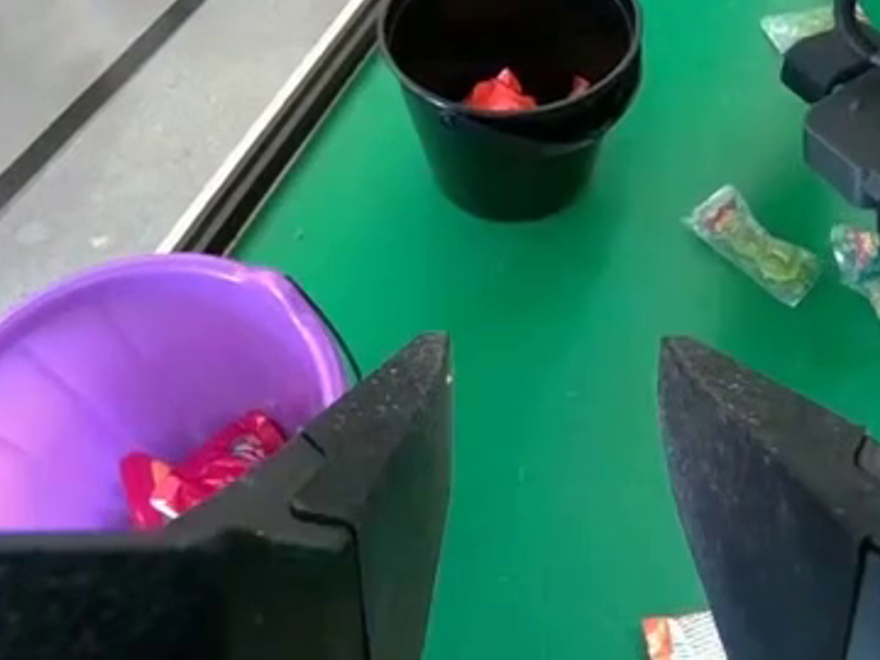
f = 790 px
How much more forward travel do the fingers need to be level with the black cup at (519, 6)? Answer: approximately 42.9 centimeters
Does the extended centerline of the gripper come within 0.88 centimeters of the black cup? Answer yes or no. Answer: no
